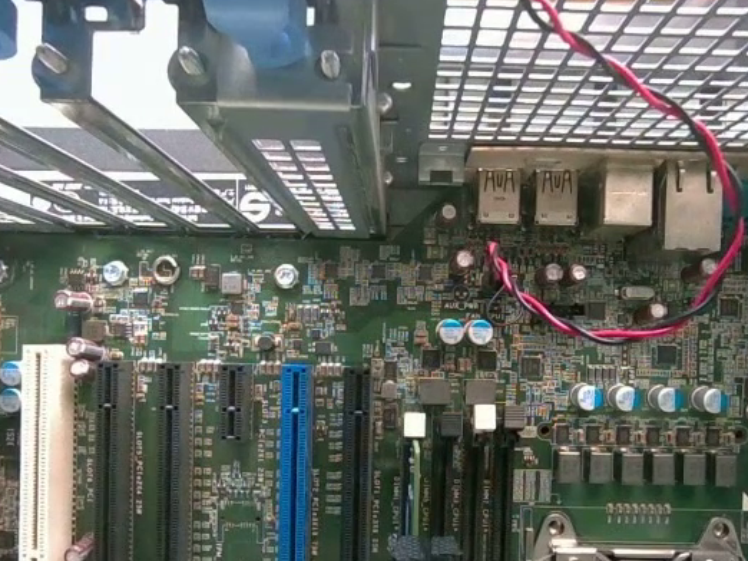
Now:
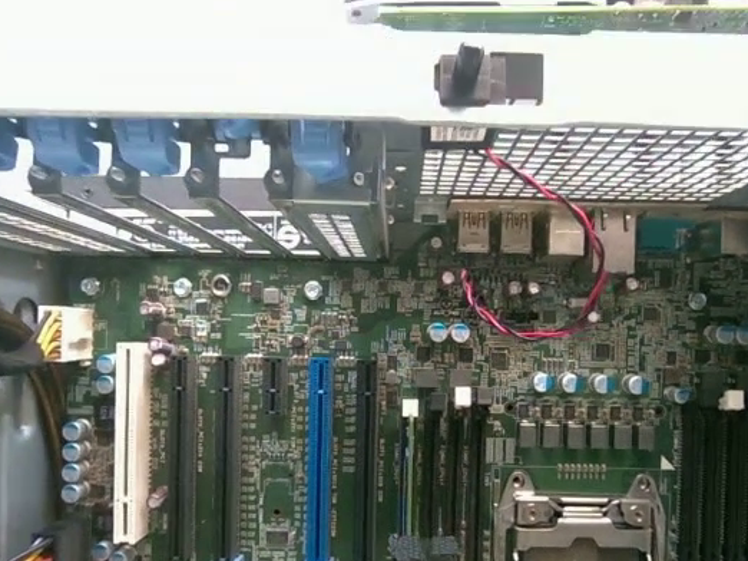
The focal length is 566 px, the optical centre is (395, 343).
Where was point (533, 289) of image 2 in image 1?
[578, 273]
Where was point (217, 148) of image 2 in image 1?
[89, 15]
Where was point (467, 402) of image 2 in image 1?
[490, 425]
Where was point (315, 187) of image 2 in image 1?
[255, 76]
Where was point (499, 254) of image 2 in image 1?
[531, 228]
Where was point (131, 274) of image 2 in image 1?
[48, 256]
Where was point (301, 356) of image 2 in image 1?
[271, 362]
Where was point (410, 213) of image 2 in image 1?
[414, 171]
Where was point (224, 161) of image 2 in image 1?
[100, 37]
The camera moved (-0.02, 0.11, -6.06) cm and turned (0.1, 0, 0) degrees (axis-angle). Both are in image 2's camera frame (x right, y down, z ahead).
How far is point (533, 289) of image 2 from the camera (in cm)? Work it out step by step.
Match in image 1: (578, 273)
Lens distortion: small
With the camera's turn undone = (578, 273) rotated by (-0.1, 0, 0) degrees = (578, 274)
Shift in x = 578 − 533 = 45 px
Pixels from centre = 578 − 395 = 183 px
Depth = (focal length × move right − pixels from centre × move ahead) / shift = (566 × (-0.02) − 183 × (-6.06)) / 45 = (-11.32 − (-1108.98)) / 45 = 1097.66 / 45 = 24.4 cm
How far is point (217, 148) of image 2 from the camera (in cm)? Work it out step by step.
Match in image 1: (89, 15)
Lens distortion: small
With the camera's turn undone = (89, 15) rotated by (-0.1, 0, 0) degrees = (89, 16)
Shift in y = 16 − 148 = -132 px
Pixels from centre = 16 − 343 = -327 px
Depth = (focal length × move down − pixels from centre × move ahead) / shift = (566 × 0.11 − (-327) × (-6.06)) / (-132) = (62.26 − 1981.62) / (-132) = -1919.36 / (-132) = 14.5 cm
